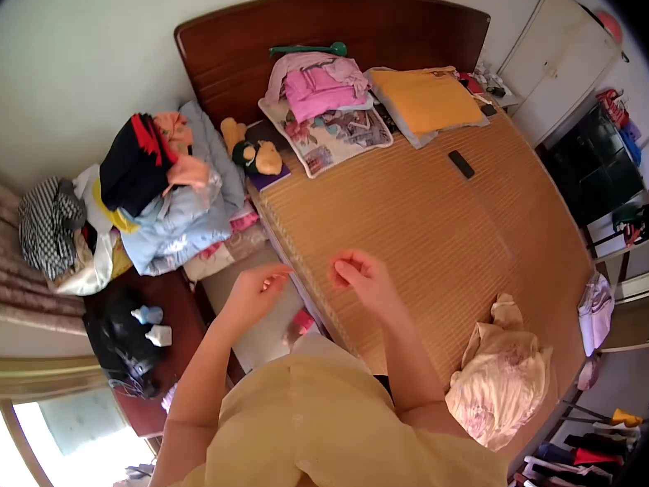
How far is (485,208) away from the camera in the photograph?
41.40 inches

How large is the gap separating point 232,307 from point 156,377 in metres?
0.789

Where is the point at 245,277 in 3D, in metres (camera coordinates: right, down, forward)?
(-0.119, 0.052, 0.370)

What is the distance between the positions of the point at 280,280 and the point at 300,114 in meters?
0.710

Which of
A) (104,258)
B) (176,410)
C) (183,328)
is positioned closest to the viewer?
(176,410)

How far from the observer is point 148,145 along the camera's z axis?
53.4cm

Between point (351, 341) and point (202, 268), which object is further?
point (202, 268)

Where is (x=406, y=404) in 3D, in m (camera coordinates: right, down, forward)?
(0.136, 0.252, 0.330)

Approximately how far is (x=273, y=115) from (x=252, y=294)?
0.819m

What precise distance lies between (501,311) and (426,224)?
1.627ft

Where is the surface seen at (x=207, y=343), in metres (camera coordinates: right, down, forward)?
(-0.173, 0.149, 0.330)

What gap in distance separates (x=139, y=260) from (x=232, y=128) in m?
0.587

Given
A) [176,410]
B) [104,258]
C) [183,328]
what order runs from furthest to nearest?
[183,328] > [104,258] > [176,410]

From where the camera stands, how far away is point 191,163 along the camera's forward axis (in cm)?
61.4

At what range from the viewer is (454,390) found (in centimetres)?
71.6

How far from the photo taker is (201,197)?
0.674 metres

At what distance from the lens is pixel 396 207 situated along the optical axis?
977mm

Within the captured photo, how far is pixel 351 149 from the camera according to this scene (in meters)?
0.971

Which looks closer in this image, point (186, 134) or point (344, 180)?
point (186, 134)

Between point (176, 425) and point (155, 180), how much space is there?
0.587 meters

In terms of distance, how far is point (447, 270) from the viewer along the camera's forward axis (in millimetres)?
932

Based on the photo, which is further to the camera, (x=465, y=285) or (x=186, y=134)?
(x=465, y=285)

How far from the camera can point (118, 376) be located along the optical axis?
67.2 centimetres
